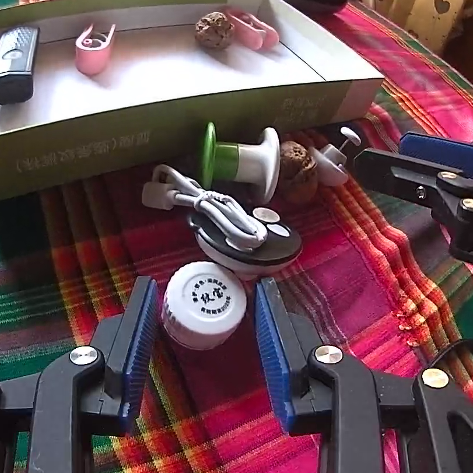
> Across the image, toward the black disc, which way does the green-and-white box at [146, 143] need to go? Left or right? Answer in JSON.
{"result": "right"}
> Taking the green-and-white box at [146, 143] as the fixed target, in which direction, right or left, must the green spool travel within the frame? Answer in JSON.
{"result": "left"}
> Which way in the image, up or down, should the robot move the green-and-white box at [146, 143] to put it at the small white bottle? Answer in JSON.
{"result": "down"}
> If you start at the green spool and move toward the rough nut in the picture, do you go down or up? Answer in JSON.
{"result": "up"}
